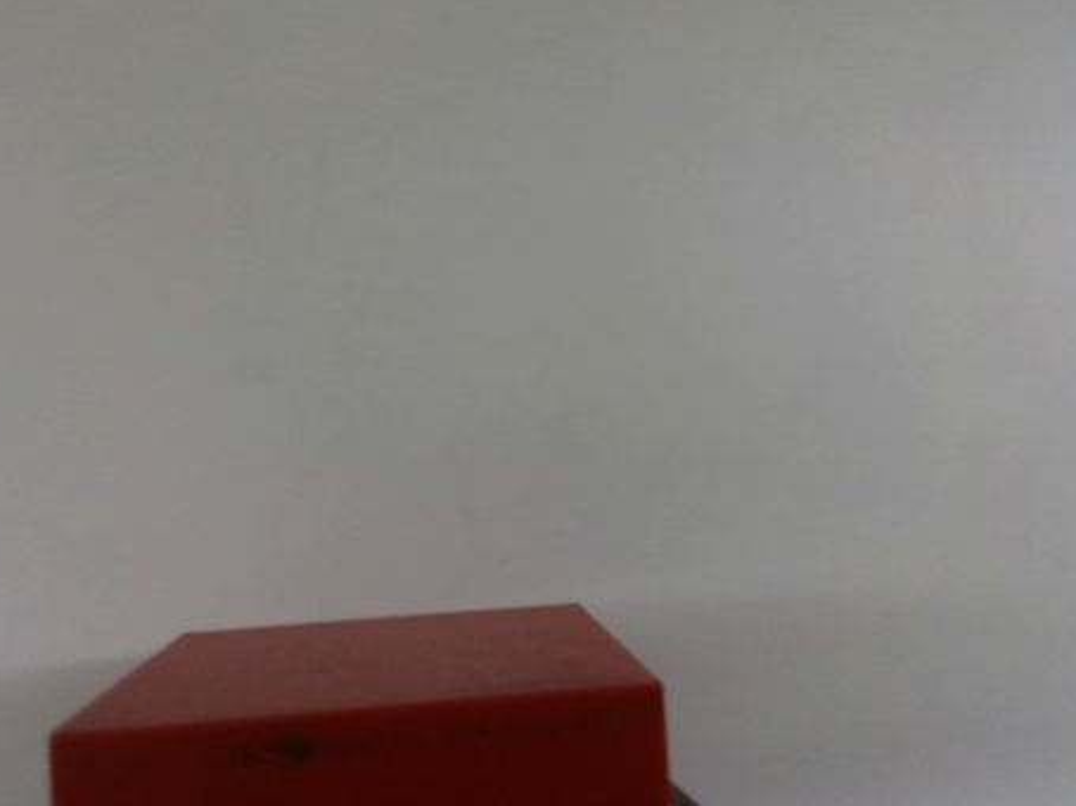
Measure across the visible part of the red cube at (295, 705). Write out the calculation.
Physical span ≈ 6.2 cm
Edges: (88, 705), (664, 705)
Span in the image = 664 − 88 = 576 px
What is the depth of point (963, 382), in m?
0.162
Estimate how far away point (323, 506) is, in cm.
16.6
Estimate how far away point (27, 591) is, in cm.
16.8
